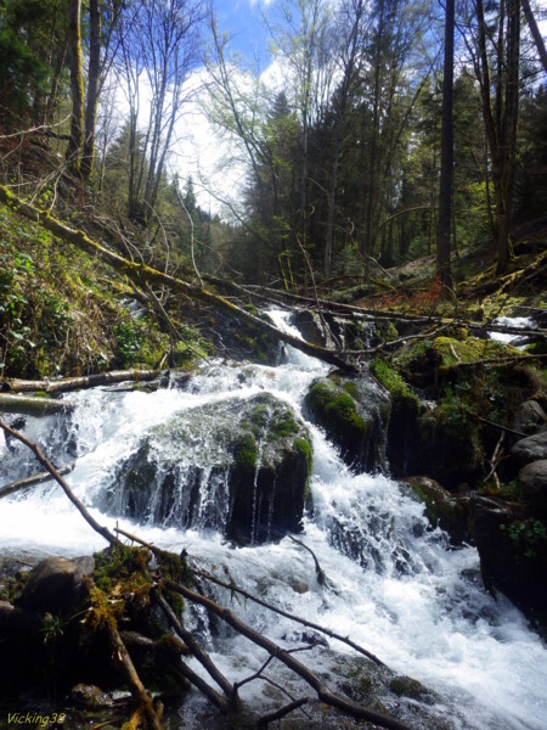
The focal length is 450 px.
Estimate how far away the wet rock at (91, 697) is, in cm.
262.3
